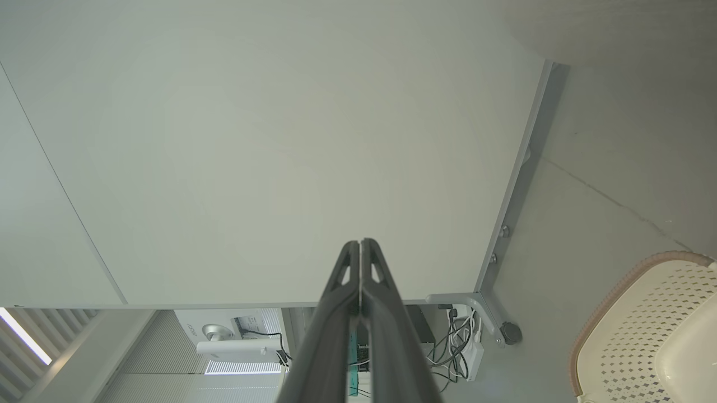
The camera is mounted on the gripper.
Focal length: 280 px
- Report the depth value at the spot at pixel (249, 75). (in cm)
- Around 57.3 cm.
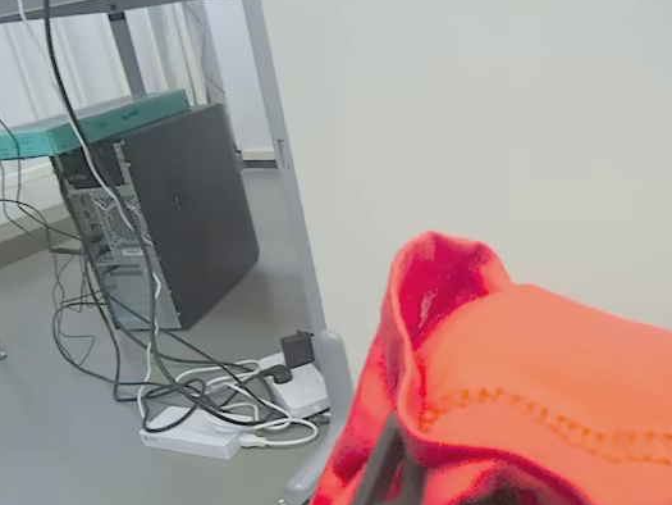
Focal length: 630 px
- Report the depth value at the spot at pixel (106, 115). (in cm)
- Around 151.7 cm.
